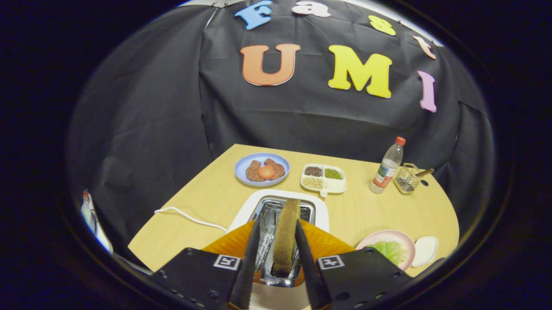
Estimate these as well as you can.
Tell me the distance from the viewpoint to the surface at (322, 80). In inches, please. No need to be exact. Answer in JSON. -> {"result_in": 24}
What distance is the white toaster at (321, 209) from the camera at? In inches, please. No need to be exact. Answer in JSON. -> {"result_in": 7}
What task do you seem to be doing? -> Handling bread at a toaster
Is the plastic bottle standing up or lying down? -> The bottle is standing upright.
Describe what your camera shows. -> A gripper holds a slice of bread over a white toaster on a light wooden table, with plates of food, a divided dish and a bottle around it, and colourful letters on a black curtain behind.
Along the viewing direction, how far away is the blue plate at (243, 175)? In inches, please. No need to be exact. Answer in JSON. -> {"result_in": 19}
